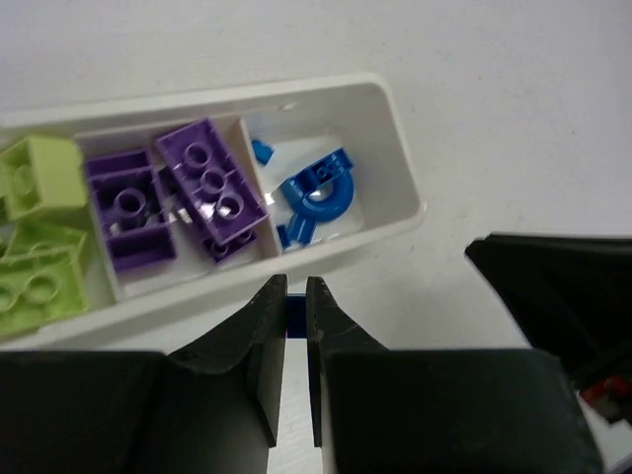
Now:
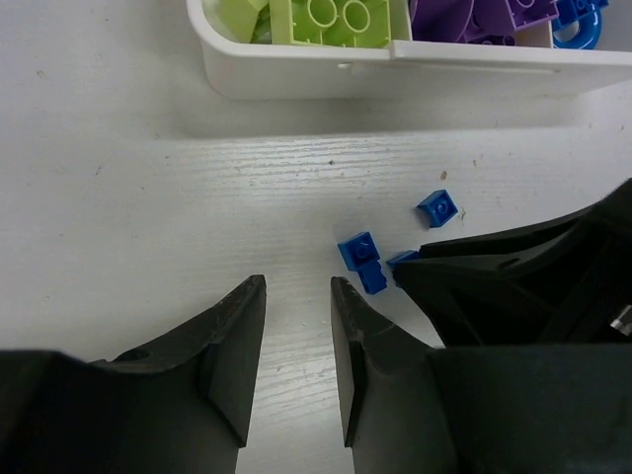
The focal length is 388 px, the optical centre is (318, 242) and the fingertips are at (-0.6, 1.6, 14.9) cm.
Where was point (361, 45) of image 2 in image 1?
[54, 309]
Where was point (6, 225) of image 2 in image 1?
out of view
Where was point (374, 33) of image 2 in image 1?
[66, 293]
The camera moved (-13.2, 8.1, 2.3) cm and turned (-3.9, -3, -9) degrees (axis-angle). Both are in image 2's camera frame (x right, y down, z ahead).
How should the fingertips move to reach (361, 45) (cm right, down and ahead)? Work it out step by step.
Match in image 1: (54, 309)
Lens distortion: small
Without the rotation = (54, 309) rotated by (3.9, 3, 9) degrees = (79, 242)
Shift in x = 79 - 361 = -282 px
Pixels from centre = 79 - 318 = -239 px
Depth = (focal length * move right - pixels from centre * move ahead) / shift = (388 * (-13.2) - (-239) * 2.3) / (-282) = (-5121.6 - (-549.7)) / (-282) = -4571.9 / (-282) = 16.2 cm
Right of the camera = (x - centre x) * depth / focal length = (361 - 318) * 16.2 / 388 = 1.8 cm
Down from the camera = (y - centre y) * depth / focal length = (45 - 242) * 16.2 / 388 = -8.2 cm
From the fingertips = (right, down, depth) - fingertips = (1.8, -8.2, 16.2) - (-0.6, 1.6, 14.9) = (2.4, -9.8, 1.3) cm
Between the fingers? no
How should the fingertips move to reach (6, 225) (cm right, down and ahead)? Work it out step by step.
Match in image 1: out of view, so can't triangulate
Depth by eye ~ 15.7 cm
Right of the camera ~ -12.8 cm
Down from the camera ~ -0.7 cm
From the fingertips = (right, down, depth) - fingertips = (-12.8, -0.7, 15.7) - (-0.6, 1.6, 14.9) = (-12.2, -2.3, 0.8) cm
Between the fingers? no
